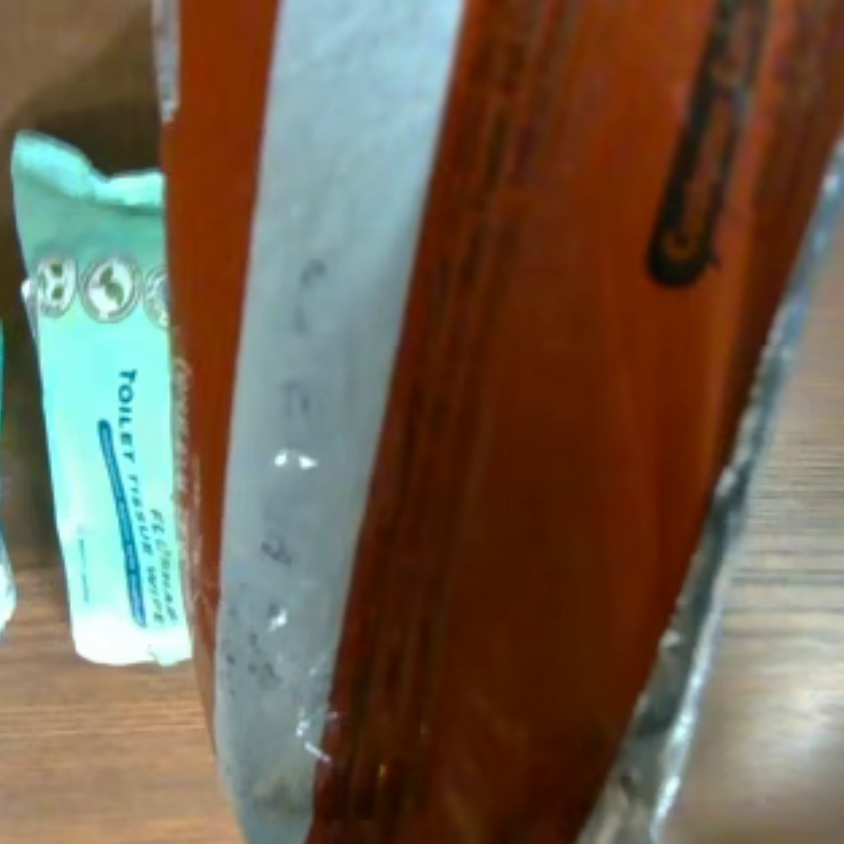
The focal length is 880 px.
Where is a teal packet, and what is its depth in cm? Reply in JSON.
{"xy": [93, 241], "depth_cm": 17.9}
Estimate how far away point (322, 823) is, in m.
0.07
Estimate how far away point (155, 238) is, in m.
0.18
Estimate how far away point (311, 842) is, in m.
0.07
